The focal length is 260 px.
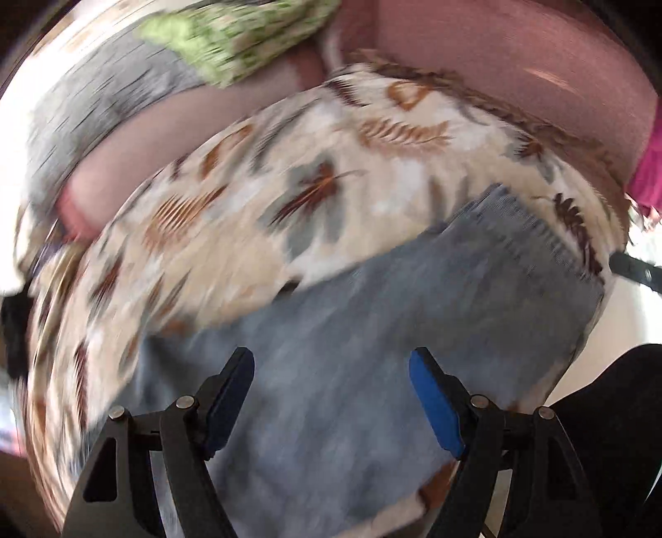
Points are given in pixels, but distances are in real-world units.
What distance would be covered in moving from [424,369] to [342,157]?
302 millimetres

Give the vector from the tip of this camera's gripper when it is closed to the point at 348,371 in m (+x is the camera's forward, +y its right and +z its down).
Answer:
(0.053, 0.014, 0.030)

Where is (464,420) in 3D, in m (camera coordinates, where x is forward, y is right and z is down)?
(0.064, 0.043, 0.043)

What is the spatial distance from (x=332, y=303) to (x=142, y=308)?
26.1 centimetres

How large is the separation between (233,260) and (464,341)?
24.8cm

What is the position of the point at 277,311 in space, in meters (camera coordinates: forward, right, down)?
(0.222, -0.047, 0.024)

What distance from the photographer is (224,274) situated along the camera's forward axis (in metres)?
0.269

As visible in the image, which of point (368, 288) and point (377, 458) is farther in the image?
point (368, 288)

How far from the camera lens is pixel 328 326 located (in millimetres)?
206

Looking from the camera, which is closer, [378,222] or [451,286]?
[451,286]

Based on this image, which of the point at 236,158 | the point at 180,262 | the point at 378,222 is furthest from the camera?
the point at 236,158

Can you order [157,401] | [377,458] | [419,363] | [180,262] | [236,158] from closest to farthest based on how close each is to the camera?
[419,363]
[377,458]
[157,401]
[180,262]
[236,158]

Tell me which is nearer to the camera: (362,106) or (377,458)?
(377,458)

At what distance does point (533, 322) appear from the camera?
0.163m

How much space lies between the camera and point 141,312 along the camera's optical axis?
0.269 m

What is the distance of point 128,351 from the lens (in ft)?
0.799

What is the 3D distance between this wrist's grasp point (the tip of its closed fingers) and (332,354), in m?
0.064

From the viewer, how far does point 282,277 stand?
25.2cm

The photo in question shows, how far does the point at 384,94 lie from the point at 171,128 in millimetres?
470

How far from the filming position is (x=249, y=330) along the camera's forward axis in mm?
211

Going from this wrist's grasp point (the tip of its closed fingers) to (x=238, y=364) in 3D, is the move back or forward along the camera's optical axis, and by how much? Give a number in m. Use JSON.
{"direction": "back", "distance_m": 0.035}

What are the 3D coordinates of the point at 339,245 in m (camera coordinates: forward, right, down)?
(0.254, 0.010, -0.040)

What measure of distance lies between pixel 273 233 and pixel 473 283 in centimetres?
21.4

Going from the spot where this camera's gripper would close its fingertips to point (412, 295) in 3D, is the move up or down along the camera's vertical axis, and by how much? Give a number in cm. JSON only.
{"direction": "up", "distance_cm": 2.6}

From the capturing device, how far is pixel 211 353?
7.80 inches

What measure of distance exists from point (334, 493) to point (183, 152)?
0.657 m

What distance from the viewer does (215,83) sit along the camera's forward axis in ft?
1.195
